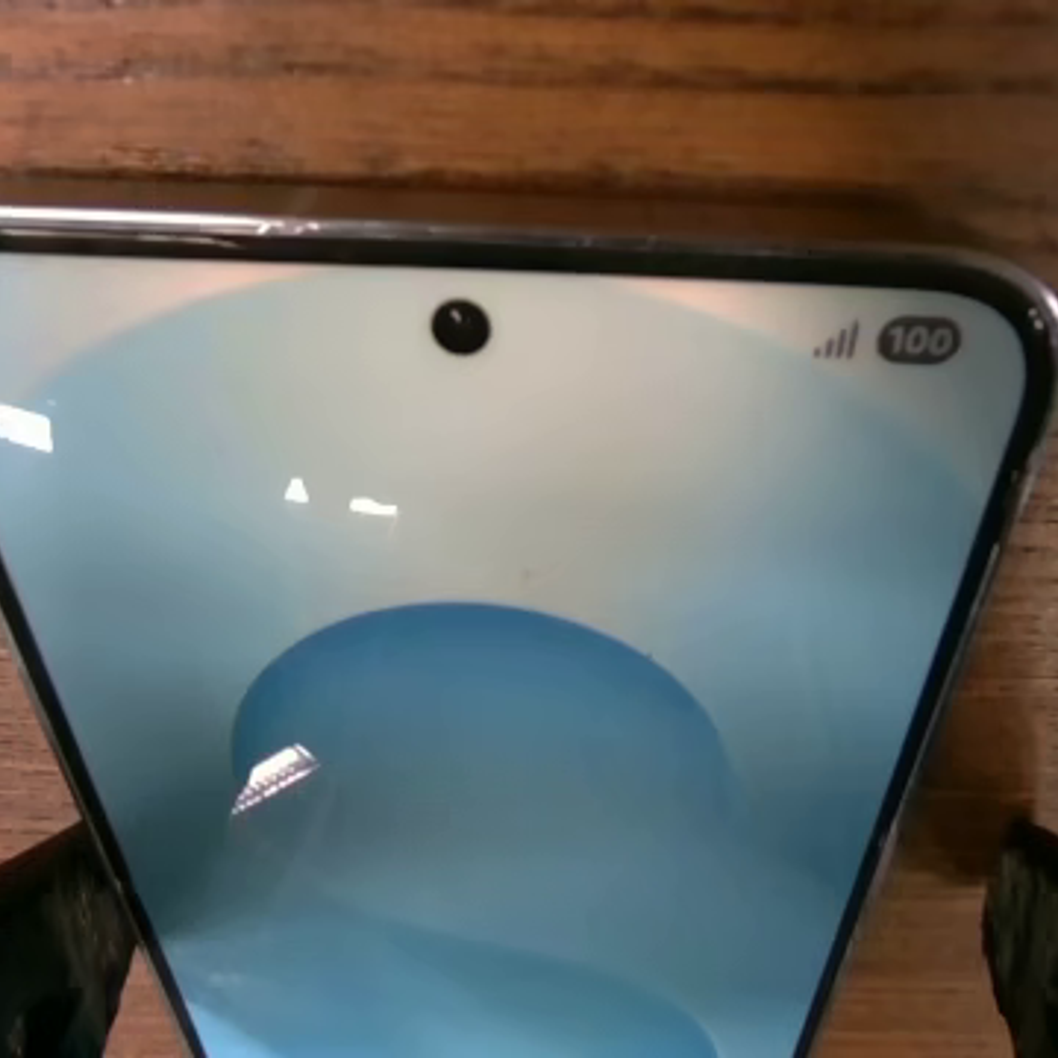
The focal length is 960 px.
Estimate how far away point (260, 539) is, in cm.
6.7
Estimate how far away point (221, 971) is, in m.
0.097
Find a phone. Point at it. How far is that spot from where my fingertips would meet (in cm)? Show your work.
Where the fingertips would meet: pixel (567, 869), depth ≈ 9.5 cm
Phone: pixel (489, 515), depth ≈ 6.6 cm
Forward = object depth - fingertip depth = 6.6 - 9.5 = -2.9 cm
Right of the fingertips ≈ -0.5 cm
Down from the fingertips ≈ -3.5 cm
Distance = √(forward² + right² + down²) = √((-2.9)² + (-0.5)² + (-3.5)²) = 4.6 cm
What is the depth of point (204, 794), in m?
0.082
